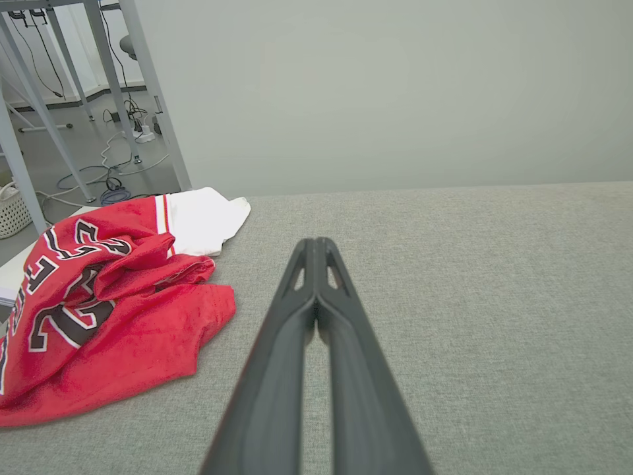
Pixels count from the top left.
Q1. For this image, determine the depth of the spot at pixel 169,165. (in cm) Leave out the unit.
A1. 149.6

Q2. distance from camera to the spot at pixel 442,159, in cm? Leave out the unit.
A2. 67.2

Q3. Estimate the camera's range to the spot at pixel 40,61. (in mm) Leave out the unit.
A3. 2152

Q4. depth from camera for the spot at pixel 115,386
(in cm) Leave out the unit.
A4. 23.4

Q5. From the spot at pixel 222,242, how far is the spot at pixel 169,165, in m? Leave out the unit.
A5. 1.326

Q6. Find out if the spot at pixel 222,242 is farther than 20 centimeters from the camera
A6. yep

